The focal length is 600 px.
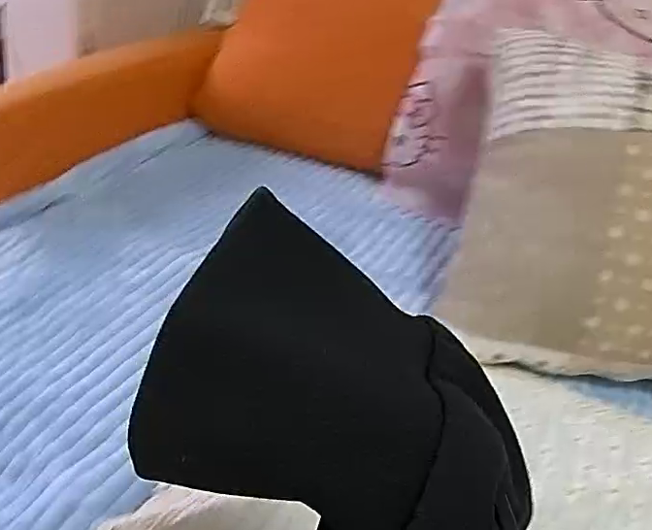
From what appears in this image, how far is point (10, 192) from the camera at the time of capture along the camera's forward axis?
70.3cm

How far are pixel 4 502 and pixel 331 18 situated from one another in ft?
2.338

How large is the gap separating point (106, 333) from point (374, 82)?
463mm

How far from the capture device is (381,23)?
0.760 m

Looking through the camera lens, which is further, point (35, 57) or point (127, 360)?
point (35, 57)

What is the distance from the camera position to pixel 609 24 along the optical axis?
63.7cm

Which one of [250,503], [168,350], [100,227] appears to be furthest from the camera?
[100,227]

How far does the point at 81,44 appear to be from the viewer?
998 mm

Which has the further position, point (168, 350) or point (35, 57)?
point (35, 57)

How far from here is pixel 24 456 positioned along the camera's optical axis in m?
0.410

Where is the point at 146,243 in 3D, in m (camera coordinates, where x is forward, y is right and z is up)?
(0.660, -0.205, 0.029)

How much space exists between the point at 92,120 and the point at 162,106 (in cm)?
12.5

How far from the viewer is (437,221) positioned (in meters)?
0.766

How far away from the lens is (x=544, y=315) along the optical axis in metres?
0.506

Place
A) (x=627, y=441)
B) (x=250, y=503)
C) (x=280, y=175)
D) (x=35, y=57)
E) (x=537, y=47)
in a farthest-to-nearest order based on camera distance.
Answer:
(x=35, y=57), (x=280, y=175), (x=537, y=47), (x=627, y=441), (x=250, y=503)

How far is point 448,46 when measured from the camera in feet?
2.295

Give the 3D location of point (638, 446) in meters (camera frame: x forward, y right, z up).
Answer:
(0.454, 0.273, -0.153)

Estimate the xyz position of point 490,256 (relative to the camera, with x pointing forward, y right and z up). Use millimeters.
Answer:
(536, 150, 9)

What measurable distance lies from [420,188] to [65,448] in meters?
0.536

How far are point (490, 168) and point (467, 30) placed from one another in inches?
8.94

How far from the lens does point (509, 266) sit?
0.523 meters

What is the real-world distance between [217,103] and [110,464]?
2.041 ft
